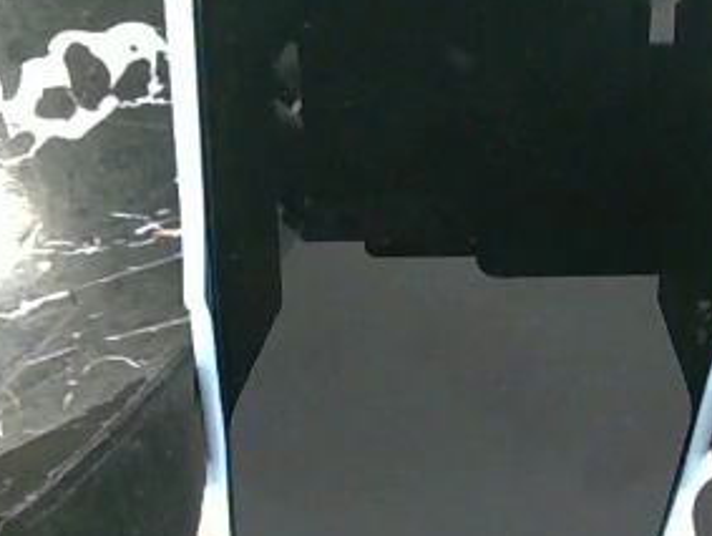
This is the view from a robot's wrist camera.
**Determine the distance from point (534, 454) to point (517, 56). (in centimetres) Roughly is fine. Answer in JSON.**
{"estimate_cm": 6}

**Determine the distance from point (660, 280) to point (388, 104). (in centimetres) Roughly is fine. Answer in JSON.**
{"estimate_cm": 4}

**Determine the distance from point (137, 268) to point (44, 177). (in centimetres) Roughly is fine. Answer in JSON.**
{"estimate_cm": 3}

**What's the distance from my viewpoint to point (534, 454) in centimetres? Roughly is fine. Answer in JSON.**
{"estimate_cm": 15}

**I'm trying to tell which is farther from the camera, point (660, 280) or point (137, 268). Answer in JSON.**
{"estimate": "point (137, 268)"}

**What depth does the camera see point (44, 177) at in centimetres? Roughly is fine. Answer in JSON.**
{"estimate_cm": 26}

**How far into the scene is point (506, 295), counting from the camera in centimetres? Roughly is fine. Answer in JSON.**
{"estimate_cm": 13}

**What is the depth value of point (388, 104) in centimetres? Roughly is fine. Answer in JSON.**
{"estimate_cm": 11}

